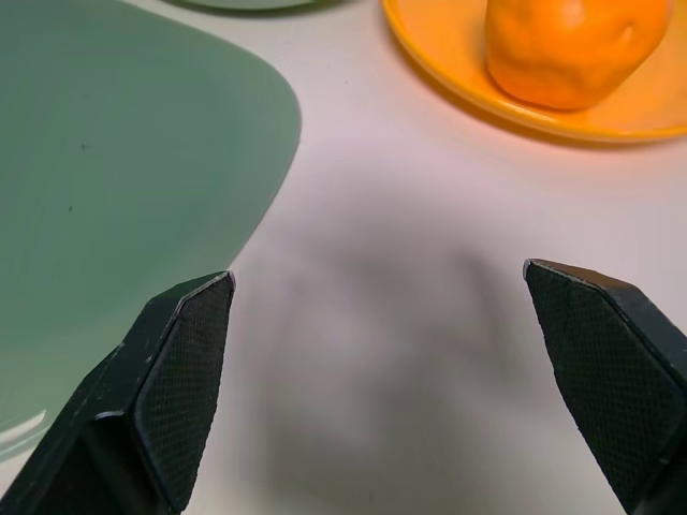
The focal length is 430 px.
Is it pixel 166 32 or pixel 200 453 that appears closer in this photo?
pixel 200 453

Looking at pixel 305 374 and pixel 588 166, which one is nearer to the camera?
pixel 305 374

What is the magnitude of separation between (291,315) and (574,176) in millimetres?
131

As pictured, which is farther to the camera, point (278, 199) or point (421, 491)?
point (278, 199)

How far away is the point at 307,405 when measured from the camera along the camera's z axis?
127 mm

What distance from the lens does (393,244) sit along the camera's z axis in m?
0.160

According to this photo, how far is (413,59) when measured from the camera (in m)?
0.216

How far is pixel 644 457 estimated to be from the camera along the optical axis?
0.063 metres

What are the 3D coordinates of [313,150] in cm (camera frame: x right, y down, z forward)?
(-1.0, -4.6, 18.4)

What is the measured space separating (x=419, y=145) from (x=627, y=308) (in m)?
0.130

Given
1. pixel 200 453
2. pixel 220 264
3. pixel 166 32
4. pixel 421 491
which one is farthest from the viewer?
pixel 166 32

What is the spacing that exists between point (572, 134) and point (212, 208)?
0.502 ft

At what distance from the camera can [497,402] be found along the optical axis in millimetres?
123

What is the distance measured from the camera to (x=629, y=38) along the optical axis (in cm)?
15.9

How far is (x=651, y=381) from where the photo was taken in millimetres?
63

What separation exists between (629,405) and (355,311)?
0.088 m

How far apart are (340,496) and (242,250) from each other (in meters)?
0.087

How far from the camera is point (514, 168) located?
0.179 metres

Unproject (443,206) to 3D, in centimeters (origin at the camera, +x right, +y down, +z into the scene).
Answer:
(4.2, -2.0, 17.0)

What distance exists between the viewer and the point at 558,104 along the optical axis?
0.189 metres

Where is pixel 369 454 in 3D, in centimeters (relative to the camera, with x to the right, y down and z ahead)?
(0.9, 5.6, 12.0)

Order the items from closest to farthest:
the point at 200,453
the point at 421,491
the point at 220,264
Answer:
the point at 200,453 < the point at 421,491 < the point at 220,264

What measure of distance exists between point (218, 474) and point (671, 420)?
3.99 inches
